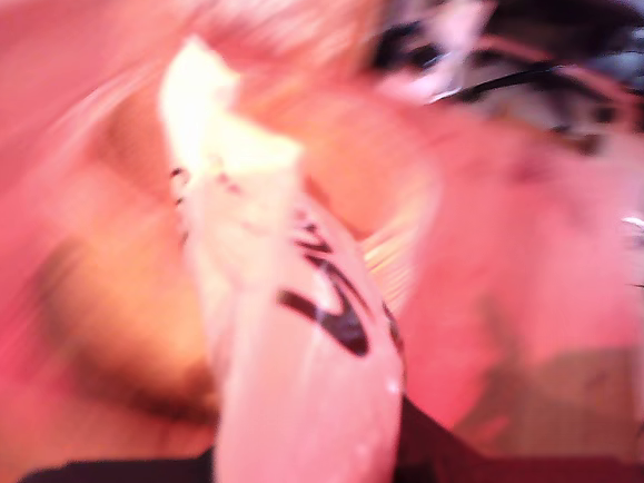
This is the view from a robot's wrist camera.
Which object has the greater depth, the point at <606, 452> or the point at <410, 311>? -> The point at <410, 311>
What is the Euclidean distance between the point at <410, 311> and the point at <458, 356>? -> 5.0 centimetres
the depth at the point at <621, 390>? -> 36.6 centimetres
